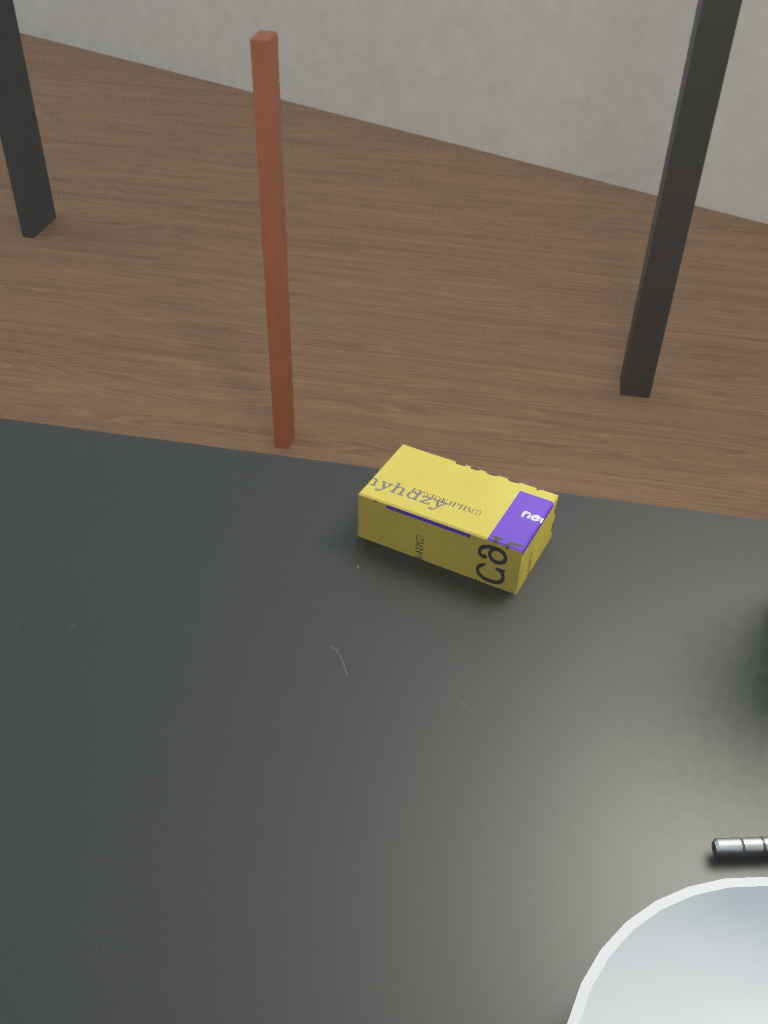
How wide does the box measure?
1. 0.11 m 2. 0.05 m 3. 0.02 m
=> 2.
What's the end-to-end length of the box?
1. 0.09 m 2. 0.05 m 3. 0.16 m 4. 0.28 m
=> 1.
How far is the box from where the picture was taken?
1. 0.22 m 2. 0.90 m 3. 0.11 m 4. 0.44 m
=> 4.
